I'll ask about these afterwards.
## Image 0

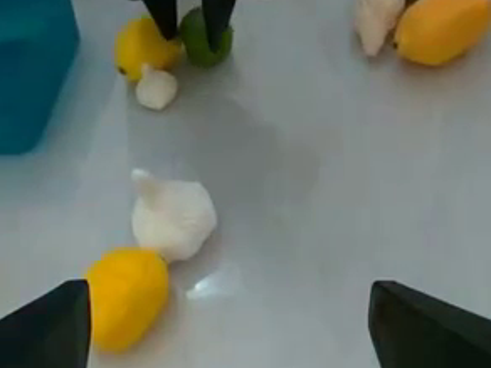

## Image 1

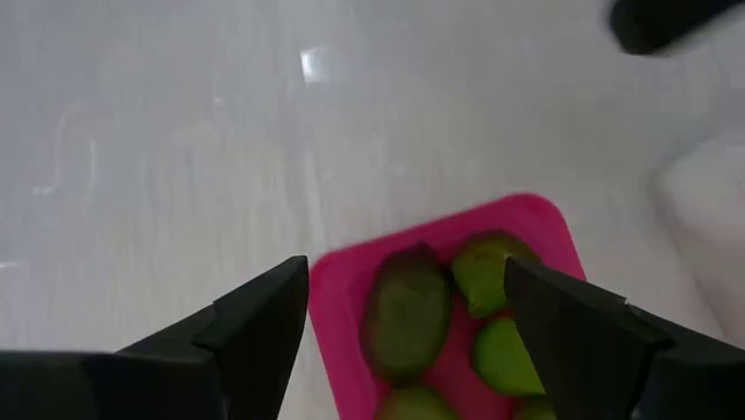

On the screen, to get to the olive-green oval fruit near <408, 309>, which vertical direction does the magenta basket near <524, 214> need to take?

Down

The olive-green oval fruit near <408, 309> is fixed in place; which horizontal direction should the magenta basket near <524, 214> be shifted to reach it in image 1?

Left

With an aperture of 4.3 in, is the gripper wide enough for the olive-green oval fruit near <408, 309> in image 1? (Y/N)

Y

